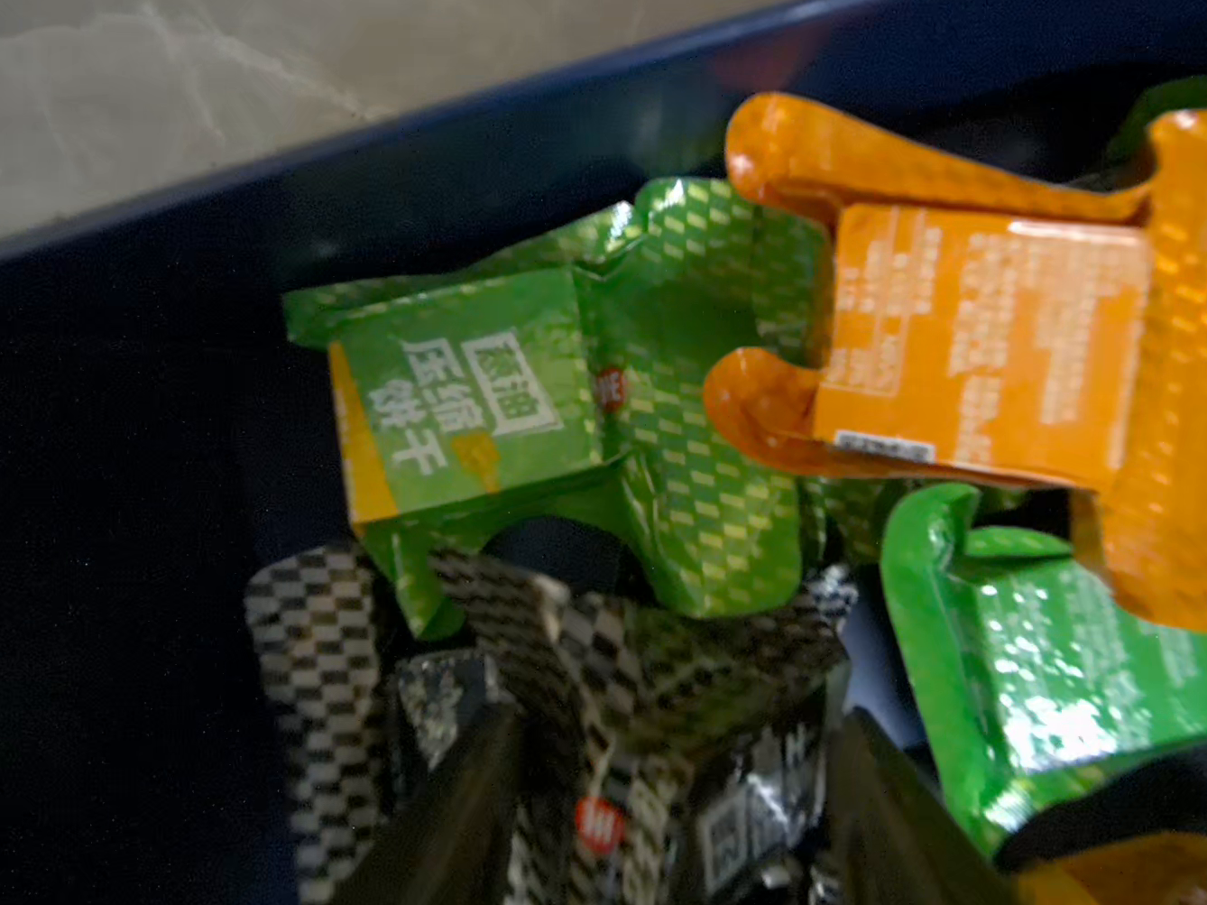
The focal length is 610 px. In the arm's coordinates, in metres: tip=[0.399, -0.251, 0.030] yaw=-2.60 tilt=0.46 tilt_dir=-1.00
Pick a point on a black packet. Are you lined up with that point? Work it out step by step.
Black packet: at (635, 678)
Going straight down, the gripper lands at: (662, 740)
Offset right in the picture ≈ -0.004 m
Offset up in the picture ≈ 0.015 m
Picture right, in the arm's axes = (cos(yaw), sin(yaw)) = (cos(-2.60), sin(-2.60)) = (-0.857, -0.516)
Picture up, in the arm's axes = (-sin(yaw), cos(yaw)) = (0.516, -0.857)
Move = offset right * picture right + offset up * picture up = -0.004 * (-0.857, -0.516) + 0.015 * (0.516, -0.857) = (0.011, -0.011) m
Goal = tip + move = (0.399, -0.251) + (0.011, -0.011) = (0.410, -0.262) m
Length of the move = sqrt(0.011^2 + (-0.011)^2) = 0.016 m
Lined up (within 0.02 m)? 0.016 < 0.02, so yes
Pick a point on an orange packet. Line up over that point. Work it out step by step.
Orange packet: at (1011, 323)
Going straight down, the gripper lands at: (662, 740)
Offset right in the picture ≈ 0.046 m
Offset up in the picture ≈ 0.060 m
Picture right, in the arm's axes = (cos(yaw), sin(yaw)) = (cos(-2.60), sin(-2.60)) = (-0.857, -0.516)
Picture up, in the arm's axes = (-sin(yaw), cos(yaw)) = (0.516, -0.857)
Move = offset right * picture right + offset up * picture up = 0.046 * (-0.857, -0.516) + 0.060 * (0.516, -0.857) = (-0.008, -0.075) m
Goal = tip + move = (0.399, -0.251) + (-0.008, -0.075) = (0.391, -0.326) m
Length of the move = sqrt((-0.008)^2 + (-0.075)^2) = 0.075 m
Lined up to begin with (within 0.02 m)? 0.075 >= 0.02, so no
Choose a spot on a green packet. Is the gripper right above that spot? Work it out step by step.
Green packet: at (468, 399)
Going straight down, the gripper lands at: (662, 740)
Offset right in the picture ≈ -0.031 m
Offset up in the picture ≈ 0.050 m
Picture right, in the arm's axes = (cos(yaw), sin(yaw)) = (cos(-2.60), sin(-2.60)) = (-0.857, -0.516)
Picture up, in the arm's axes = (-sin(yaw), cos(yaw)) = (0.516, -0.857)
Move = offset right * picture right + offset up * picture up = -0.031 * (-0.857, -0.516) + 0.050 * (0.516, -0.857) = (0.052, -0.027) m
Goal = tip + move = (0.399, -0.251) + (0.052, -0.027) = (0.451, -0.278) m
Length of the move = sqrt(0.052^2 + (-0.027)^2) = 0.059 m
Lined up (within 0.02 m)? 0.059 >= 0.02, so no
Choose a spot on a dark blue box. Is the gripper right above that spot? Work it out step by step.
Dark blue box: at (71, 434)
Going straight down, the gripper lands at: (662, 740)
Offset right in the picture ≈ -0.084 m
Offset up in the picture ≈ 0.046 m
Picture right, in the arm's axes = (cos(yaw), sin(yaw)) = (cos(-2.60), sin(-2.60)) = (-0.857, -0.516)
Picture up, in the arm's axes = (-sin(yaw), cos(yaw)) = (0.516, -0.857)
Move = offset right * picture right + offset up * picture up = -0.084 * (-0.857, -0.516) + 0.046 * (0.516, -0.857) = (0.096, 0.004) m
Goal = tip + move = (0.399, -0.251) + (0.096, 0.004) = (0.495, -0.247) m
Length of the move = sqrt(0.096^2 + 0.004^2) = 0.096 m
Lined up (within 0.02 m)? 0.096 >= 0.02, so no
